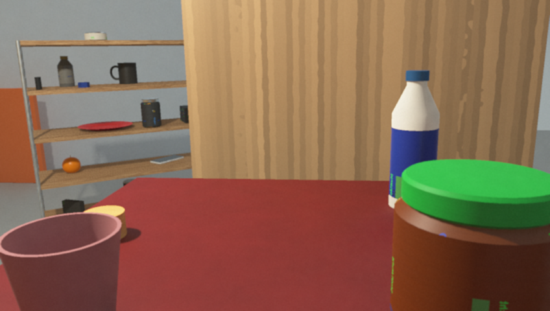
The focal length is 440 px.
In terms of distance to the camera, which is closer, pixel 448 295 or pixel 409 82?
pixel 448 295

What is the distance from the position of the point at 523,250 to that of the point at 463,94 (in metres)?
0.917

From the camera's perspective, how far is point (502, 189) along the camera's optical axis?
8.13 inches

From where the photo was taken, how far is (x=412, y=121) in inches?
22.39

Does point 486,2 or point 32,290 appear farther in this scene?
point 486,2

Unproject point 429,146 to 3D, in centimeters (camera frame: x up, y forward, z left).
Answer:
(1.2, 57.5, -20.2)

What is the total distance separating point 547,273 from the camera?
200 millimetres

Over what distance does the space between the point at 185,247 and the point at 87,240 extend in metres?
0.145

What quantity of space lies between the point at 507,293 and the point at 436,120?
1.322ft

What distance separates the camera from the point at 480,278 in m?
0.200

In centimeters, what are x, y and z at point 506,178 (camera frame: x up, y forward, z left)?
(-1.2, 22.4, -11.8)

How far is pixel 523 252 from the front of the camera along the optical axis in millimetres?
195

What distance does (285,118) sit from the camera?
1.093 meters

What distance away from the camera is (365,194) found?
2.216 ft

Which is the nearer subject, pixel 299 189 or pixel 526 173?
pixel 526 173

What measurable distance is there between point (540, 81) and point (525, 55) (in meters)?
0.071

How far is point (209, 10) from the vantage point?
1.057m

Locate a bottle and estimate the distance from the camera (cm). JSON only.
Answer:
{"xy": [412, 129], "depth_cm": 57.1}
